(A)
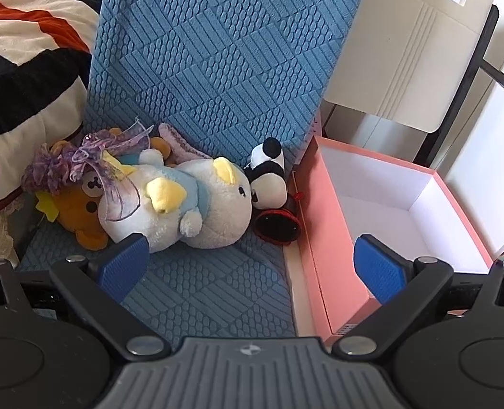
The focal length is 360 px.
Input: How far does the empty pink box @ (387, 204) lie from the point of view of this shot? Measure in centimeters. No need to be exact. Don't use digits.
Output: seventy-five centimetres
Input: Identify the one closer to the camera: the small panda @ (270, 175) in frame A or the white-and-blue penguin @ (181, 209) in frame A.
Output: the white-and-blue penguin
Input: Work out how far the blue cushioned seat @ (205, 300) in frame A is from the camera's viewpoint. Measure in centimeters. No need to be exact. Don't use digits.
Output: forty-one centimetres
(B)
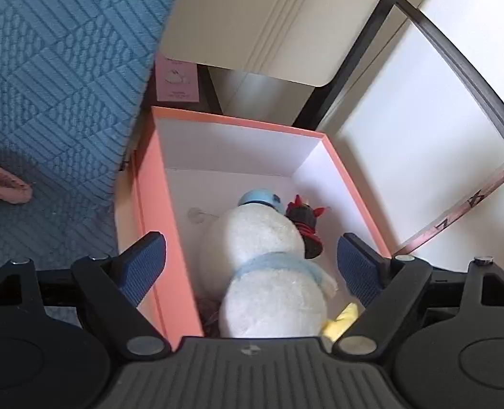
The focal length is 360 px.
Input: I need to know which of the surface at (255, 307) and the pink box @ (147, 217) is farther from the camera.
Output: the pink box @ (147, 217)
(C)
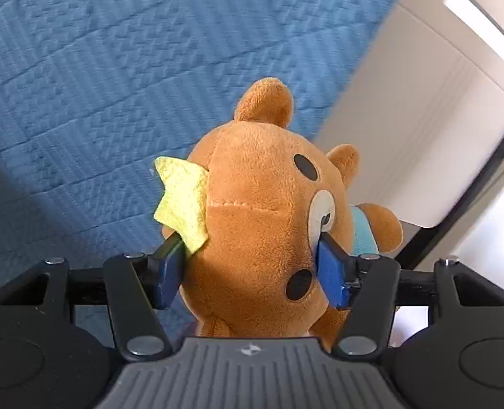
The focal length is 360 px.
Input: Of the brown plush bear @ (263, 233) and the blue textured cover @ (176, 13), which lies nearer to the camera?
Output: the brown plush bear
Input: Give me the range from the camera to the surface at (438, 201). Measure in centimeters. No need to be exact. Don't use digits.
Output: fifty centimetres
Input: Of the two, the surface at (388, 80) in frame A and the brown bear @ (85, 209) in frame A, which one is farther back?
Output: the surface at (388, 80) in frame A
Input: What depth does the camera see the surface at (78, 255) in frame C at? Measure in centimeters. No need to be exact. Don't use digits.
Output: forty-one centimetres
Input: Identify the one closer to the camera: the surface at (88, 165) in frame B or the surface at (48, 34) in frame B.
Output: the surface at (48, 34) in frame B
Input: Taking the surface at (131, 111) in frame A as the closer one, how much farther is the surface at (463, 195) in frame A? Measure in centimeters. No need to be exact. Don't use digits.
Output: twenty centimetres
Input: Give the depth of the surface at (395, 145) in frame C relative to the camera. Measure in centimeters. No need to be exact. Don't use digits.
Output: forty-two centimetres
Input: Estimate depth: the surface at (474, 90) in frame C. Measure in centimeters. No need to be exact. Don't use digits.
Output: thirty-nine centimetres
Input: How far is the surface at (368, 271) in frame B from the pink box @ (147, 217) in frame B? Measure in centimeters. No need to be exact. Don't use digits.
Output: thirty-five centimetres
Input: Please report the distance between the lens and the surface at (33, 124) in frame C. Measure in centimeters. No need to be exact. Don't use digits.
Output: thirty centimetres
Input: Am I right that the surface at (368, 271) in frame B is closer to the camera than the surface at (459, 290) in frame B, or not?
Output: no
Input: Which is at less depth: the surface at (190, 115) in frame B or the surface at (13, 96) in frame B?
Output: the surface at (13, 96) in frame B
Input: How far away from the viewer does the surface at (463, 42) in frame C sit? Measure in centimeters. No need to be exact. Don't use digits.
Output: thirty-five centimetres
